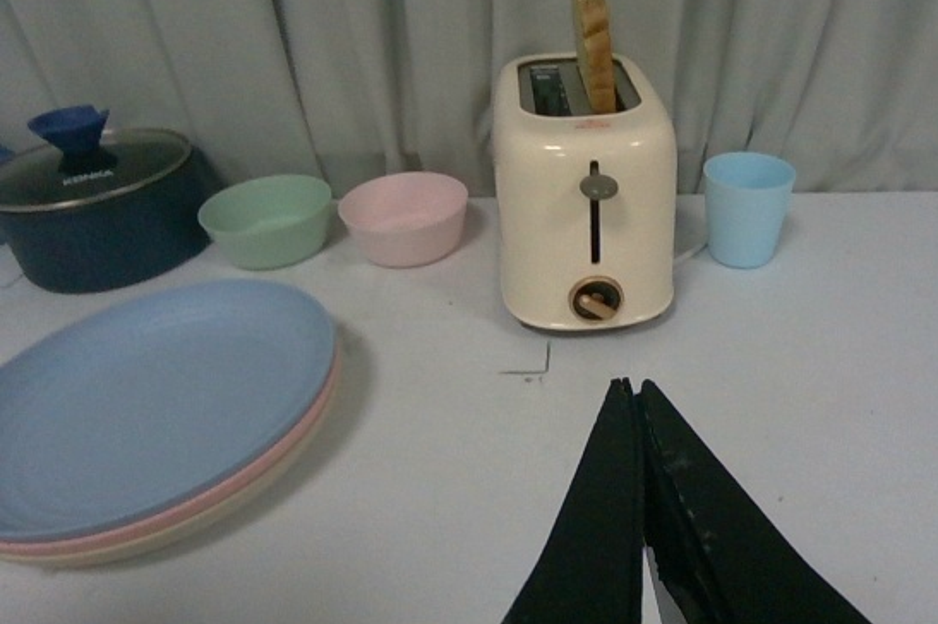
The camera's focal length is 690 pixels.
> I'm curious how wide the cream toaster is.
roughly 12 cm
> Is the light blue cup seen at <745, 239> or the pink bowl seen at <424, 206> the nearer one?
the light blue cup
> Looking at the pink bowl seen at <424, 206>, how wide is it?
roughly 11 cm
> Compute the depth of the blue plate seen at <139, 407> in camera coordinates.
roughly 46 cm
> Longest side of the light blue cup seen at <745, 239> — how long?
roughly 10 cm
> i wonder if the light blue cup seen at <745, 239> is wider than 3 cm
yes
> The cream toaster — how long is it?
roughly 20 cm
